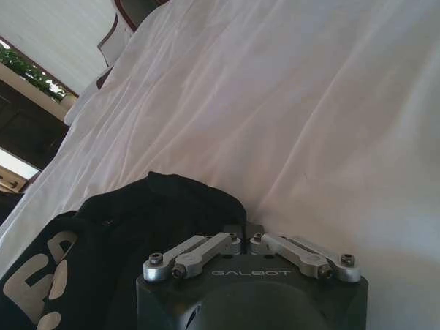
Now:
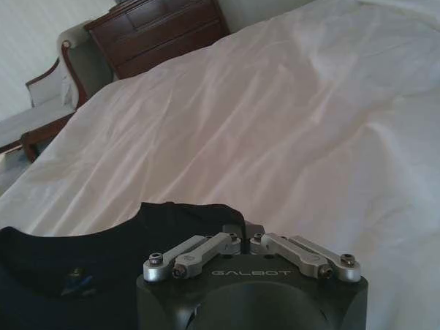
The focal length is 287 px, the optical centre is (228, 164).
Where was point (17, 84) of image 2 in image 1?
[92, 48]
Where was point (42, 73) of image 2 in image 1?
[108, 32]
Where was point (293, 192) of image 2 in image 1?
[274, 6]
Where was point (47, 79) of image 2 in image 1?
[113, 37]
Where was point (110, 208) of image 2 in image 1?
[145, 85]
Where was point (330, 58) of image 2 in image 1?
out of view
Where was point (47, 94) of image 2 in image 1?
[116, 51]
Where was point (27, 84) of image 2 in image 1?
[99, 46]
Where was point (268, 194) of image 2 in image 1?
[254, 17]
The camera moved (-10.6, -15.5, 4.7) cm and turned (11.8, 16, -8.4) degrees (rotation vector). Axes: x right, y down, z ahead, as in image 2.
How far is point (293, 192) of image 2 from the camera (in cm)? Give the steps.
Same point in image 1: (274, 6)
Lens distortion: small
With the camera's turn undone = (274, 6) rotated by (-11.8, -16, 8.4) degrees = (209, 80)
Disparity in y = 80 - 192 = -112 px
Pixels from centre = 80 - 164 = -84 px
Depth = (focal length × move down - pixels from centre × move ahead) / disparity = (287 × (-15.5) - (-84) × 4.7) / (-112) = (-4448.5 - (-394.8)) / (-112) = -4053.7 / (-112) = 36.2 cm
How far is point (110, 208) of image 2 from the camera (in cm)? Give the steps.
Same point in image 1: (145, 85)
Lens distortion: small
With the camera's turn undone = (145, 85) rotated by (-11.8, -16, 8.4) degrees = (64, 122)
Disparity in y = 122 - 208 = -86 px
Pixels from centre = 122 - 164 = -42 px
Depth = (focal length × move down - pixels from centre × move ahead) / disparity = (287 × (-15.5) - (-42) × 4.7) / (-86) = (-4448.5 - (-197.4)) / (-86) = -4251.1 / (-86) = 49.4 cm
